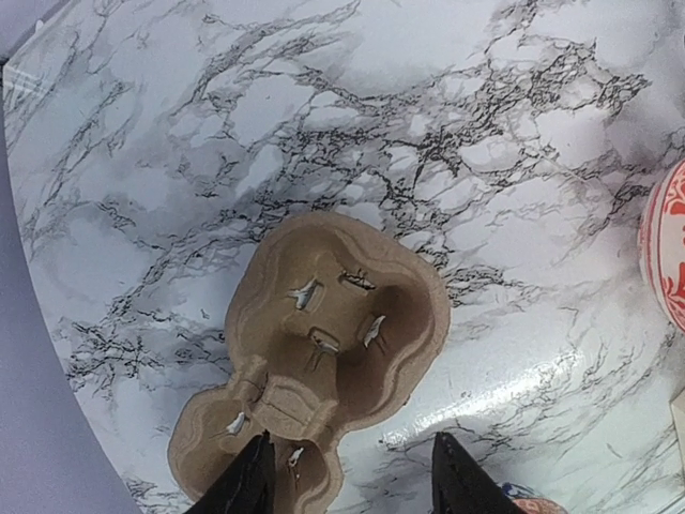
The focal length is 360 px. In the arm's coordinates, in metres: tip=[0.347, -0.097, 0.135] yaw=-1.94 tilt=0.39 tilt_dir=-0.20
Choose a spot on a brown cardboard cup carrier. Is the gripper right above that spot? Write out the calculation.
Brown cardboard cup carrier: pixel (321, 353)
Where the gripper would land: (366, 342)
Error right in the picture: about -0.027 m
Error up in the picture: about -0.006 m
Picture right, in the arm's axes = (cos(yaw), sin(yaw)) = (cos(-1.94), sin(-1.94)) = (-0.361, -0.933)
Picture up, in the arm's axes = (-sin(yaw), cos(yaw)) = (0.933, -0.361)
Move = error right * picture right + error up * picture up = -0.027 * (-0.361, -0.933) + (-0.006) * (0.933, -0.361) = (0.004, 0.027) m
New position = tip + move = (0.347, -0.097) + (0.004, 0.027) = (0.351, -0.070) m
Length of the move = sqrt(0.004^2 + 0.027^2) = 0.027 m
Lined up (within 0.02 m)? 0.027 >= 0.02, so no
